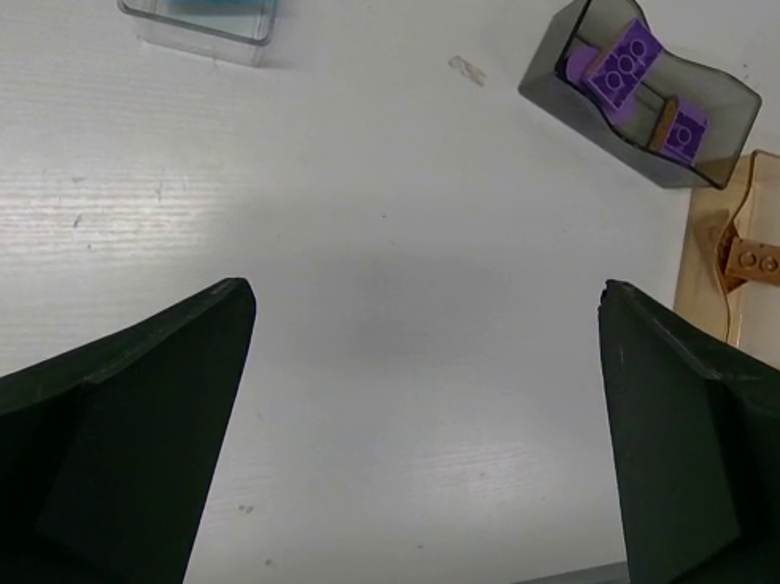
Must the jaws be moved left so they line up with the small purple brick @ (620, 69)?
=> Nope
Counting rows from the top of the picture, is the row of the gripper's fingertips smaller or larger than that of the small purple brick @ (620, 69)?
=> Larger
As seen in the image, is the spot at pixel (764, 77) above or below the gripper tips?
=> Above
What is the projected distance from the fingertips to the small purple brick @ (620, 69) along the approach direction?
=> Approx. 11.0 inches
